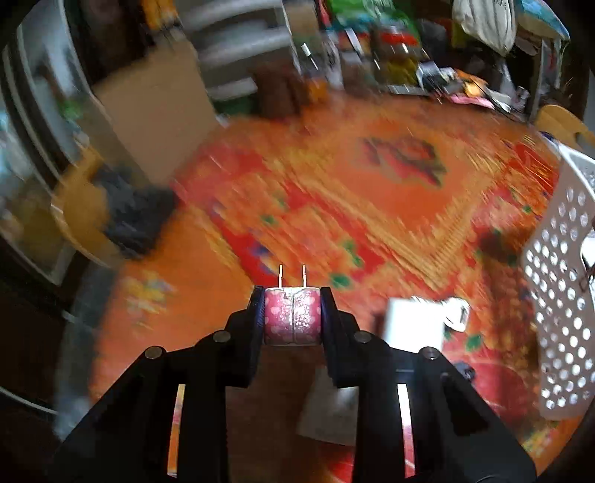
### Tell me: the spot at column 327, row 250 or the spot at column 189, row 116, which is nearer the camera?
The spot at column 327, row 250 is closer to the camera.

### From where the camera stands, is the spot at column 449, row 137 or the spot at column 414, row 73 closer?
Looks like the spot at column 449, row 137.

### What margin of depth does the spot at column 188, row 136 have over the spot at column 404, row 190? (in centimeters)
My estimate is 11.4 centimeters.

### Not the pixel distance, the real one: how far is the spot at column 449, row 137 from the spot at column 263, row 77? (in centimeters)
Roughly 33.6 centimeters.

